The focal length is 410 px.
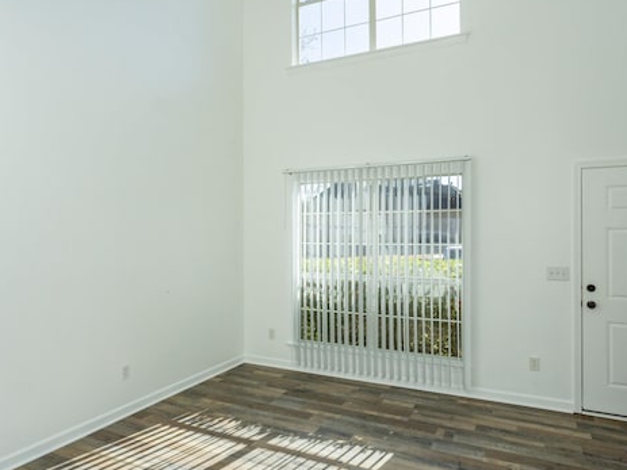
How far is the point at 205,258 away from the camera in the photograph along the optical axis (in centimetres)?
416

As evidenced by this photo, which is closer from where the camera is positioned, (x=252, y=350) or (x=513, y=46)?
(x=513, y=46)

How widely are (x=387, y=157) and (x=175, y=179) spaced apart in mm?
1991

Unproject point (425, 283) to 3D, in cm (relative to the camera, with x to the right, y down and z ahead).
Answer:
(105, 45, 371)

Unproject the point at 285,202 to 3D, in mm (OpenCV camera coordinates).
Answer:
(-293, -353, 4414)

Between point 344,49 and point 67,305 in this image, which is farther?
point 344,49

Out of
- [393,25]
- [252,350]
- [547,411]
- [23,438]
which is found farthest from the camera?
[252,350]

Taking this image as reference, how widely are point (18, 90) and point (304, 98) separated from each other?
8.08 feet

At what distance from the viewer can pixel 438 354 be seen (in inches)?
145

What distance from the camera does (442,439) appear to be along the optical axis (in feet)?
9.27

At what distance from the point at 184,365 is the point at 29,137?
229 cm

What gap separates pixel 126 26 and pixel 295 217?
7.33 feet

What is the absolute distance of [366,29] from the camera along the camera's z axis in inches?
162

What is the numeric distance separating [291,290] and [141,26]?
2.78m

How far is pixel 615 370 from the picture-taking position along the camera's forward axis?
3072mm

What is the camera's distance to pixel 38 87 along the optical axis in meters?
2.77

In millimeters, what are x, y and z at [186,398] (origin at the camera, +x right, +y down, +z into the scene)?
(-1104, 1437, 3697)

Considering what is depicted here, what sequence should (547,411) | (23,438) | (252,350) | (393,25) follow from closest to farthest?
(23,438) → (547,411) → (393,25) → (252,350)

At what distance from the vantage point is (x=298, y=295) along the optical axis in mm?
4361

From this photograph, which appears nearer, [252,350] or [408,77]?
[408,77]

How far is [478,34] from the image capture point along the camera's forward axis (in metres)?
3.48

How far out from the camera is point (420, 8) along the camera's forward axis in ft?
12.5

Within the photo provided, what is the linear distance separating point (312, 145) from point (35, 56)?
236cm
